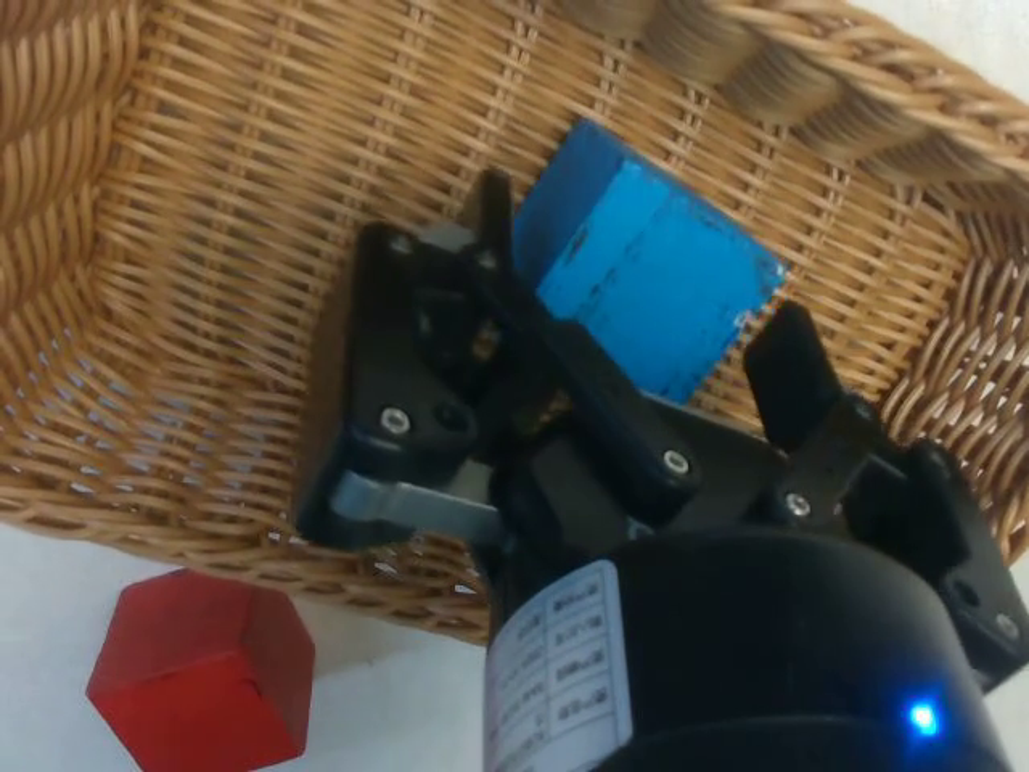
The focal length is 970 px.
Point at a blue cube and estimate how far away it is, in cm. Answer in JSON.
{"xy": [661, 290], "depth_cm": 22.3}
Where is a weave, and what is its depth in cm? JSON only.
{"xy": [224, 225], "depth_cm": 26.4}
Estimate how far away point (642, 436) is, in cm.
14.7
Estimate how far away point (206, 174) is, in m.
0.257
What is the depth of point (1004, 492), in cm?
28.2
